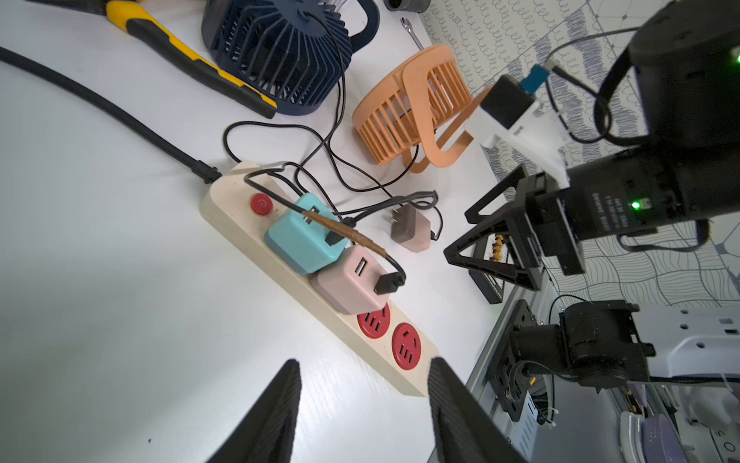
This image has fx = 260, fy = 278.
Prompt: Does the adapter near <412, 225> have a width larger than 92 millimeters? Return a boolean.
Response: false

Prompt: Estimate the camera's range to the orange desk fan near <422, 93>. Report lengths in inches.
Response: 10.0 inches

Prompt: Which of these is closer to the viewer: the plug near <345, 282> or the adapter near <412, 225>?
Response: the plug

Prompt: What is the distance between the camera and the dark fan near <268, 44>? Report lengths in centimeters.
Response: 21.8 centimeters

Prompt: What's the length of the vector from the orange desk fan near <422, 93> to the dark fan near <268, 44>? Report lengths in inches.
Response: 5.7 inches

